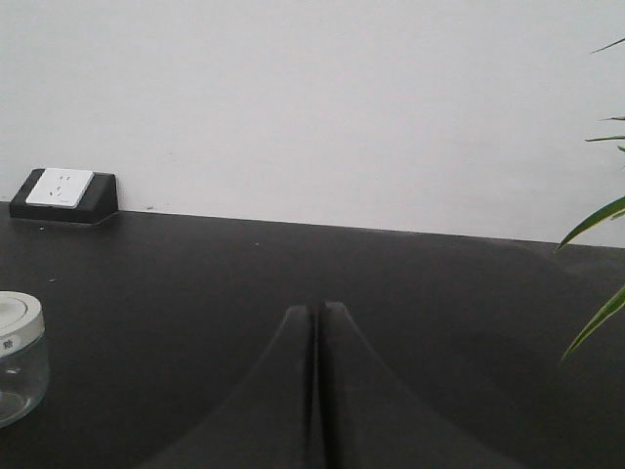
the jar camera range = 35 cm.
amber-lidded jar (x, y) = Not in the image.
